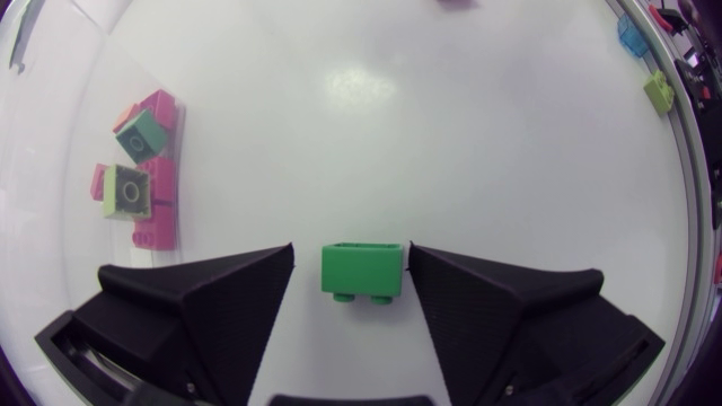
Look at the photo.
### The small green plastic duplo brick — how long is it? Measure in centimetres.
3.2 cm

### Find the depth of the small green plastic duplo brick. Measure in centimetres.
9.4 cm

